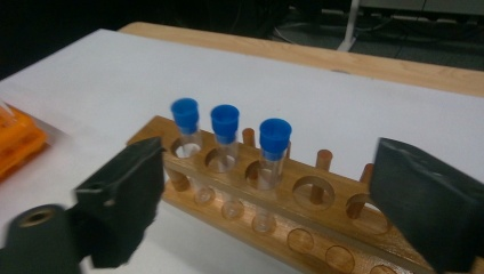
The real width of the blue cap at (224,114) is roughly 14 mm.
